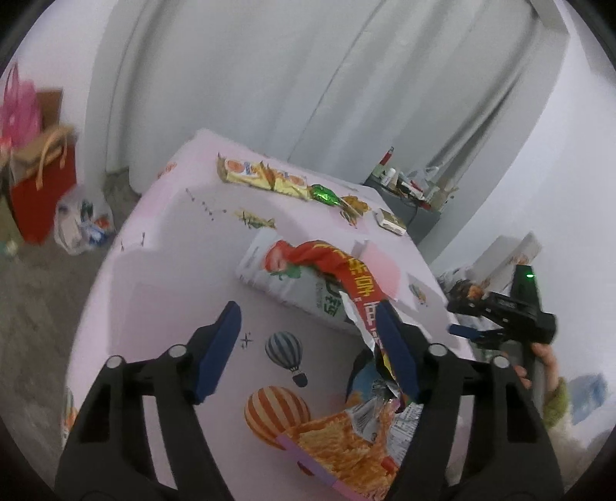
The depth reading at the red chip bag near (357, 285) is 19cm.
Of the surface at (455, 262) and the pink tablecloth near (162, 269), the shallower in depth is the pink tablecloth near (162, 269).
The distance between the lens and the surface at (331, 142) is 101cm.
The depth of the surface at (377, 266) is 41cm.
